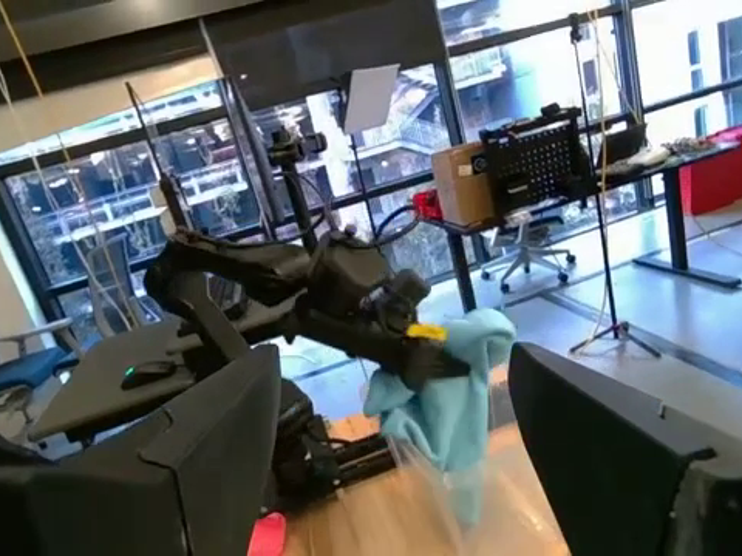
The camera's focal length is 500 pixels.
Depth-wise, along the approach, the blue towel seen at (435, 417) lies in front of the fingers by 33.3cm.
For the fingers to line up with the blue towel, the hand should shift 7.2cm right.
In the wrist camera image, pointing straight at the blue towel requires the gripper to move down.
